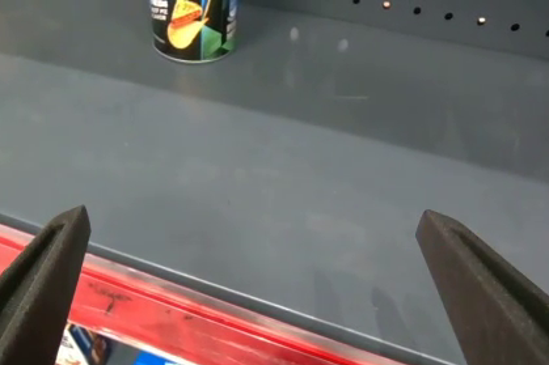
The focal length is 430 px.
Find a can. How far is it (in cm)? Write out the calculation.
Location: (194, 24)
Opposite edges: (153, 31), (235, 31)
Size in the image = 235 - 153 = 82 px
Real size ≈ 6.2 cm
Distance = focal length · real size / size in the image = 430 · 6.2 / 82 = 32.5 cm
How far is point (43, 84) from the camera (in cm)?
30.0
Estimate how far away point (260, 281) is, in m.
0.207
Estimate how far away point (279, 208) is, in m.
0.236
